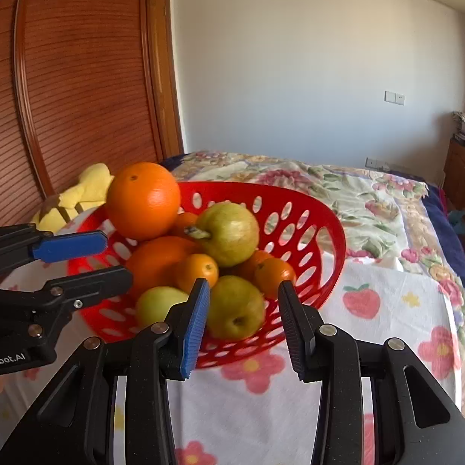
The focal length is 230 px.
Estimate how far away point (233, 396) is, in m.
0.160
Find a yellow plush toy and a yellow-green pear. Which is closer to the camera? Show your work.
Yellow plush toy: at (80, 197), depth ~ 58.0 cm
Yellow-green pear: at (228, 233), depth ~ 18.8 cm
Depths: 18.8 < 58.0
Answer: yellow-green pear
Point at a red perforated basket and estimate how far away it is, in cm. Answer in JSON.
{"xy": [288, 201], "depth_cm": 25.4}
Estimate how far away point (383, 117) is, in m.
1.471
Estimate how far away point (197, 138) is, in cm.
221.3
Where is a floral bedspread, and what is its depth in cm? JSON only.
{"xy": [363, 201], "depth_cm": 91.6}
